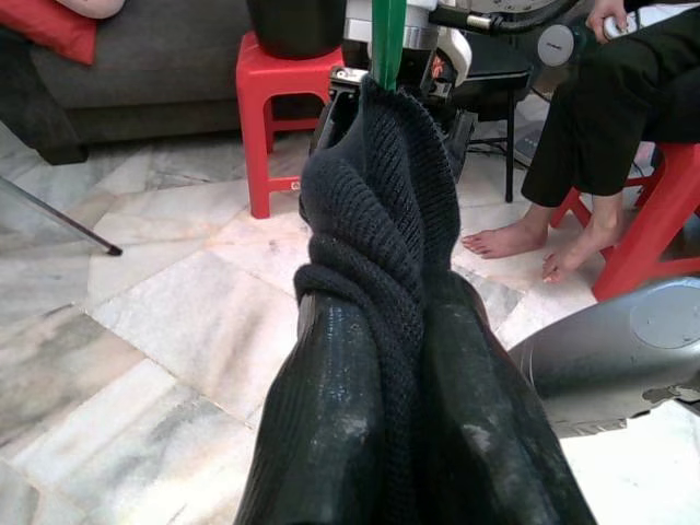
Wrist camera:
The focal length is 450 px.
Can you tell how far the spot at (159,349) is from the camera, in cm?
103.1 centimeters from the camera.

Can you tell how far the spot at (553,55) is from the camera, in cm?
116.2 centimeters from the camera.

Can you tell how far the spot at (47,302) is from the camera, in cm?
112.3 centimeters from the camera.

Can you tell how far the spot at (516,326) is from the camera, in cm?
107.1 centimeters from the camera.

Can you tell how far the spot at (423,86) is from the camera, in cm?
21.0 centimeters from the camera.

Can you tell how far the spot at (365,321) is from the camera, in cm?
6.8 centimeters from the camera.

